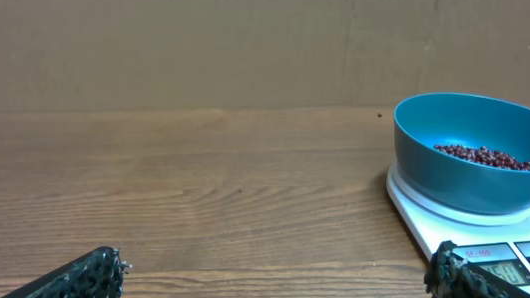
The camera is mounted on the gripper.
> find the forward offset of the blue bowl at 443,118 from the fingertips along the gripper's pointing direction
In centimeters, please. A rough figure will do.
31 cm
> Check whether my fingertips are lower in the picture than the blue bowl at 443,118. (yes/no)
Yes
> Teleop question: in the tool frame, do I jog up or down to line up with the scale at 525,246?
Down
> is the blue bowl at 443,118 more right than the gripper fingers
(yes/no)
Yes
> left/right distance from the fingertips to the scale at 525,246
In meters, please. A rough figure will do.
0.22 m to the right
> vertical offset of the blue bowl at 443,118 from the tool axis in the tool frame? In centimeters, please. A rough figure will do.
7 cm down
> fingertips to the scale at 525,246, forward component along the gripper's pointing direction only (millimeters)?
154 mm
